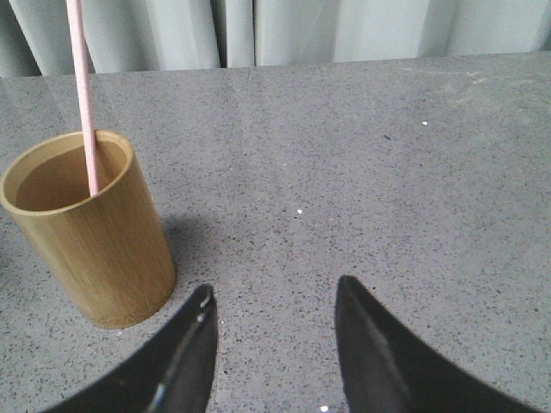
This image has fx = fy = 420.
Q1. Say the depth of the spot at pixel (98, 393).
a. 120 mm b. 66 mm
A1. b

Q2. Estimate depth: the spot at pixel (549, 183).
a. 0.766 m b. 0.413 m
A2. b

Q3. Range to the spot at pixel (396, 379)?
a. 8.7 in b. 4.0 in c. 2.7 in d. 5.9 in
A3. c

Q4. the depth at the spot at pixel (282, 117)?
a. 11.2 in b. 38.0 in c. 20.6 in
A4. c

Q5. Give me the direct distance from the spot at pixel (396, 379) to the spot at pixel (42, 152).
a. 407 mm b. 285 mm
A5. b

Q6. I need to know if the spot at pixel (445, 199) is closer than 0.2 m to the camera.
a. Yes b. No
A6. b

